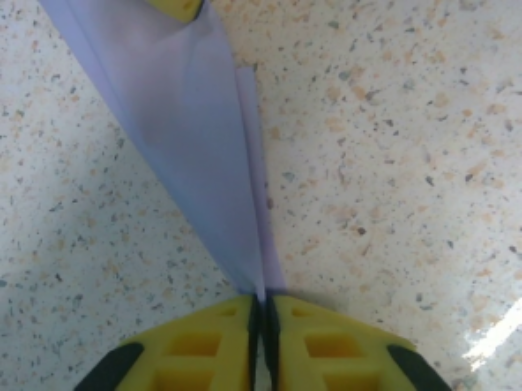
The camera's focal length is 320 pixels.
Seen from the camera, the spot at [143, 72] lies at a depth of 10.9 centimetres.
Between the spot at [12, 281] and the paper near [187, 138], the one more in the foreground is the paper near [187, 138].
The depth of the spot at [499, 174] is 7.9 centimetres.
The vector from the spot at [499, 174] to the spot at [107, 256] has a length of 12.2 centimetres.
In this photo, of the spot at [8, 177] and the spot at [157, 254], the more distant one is the spot at [8, 177].
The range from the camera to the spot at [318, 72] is 9.3 centimetres.
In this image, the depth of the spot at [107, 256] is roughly 11.2 centimetres.
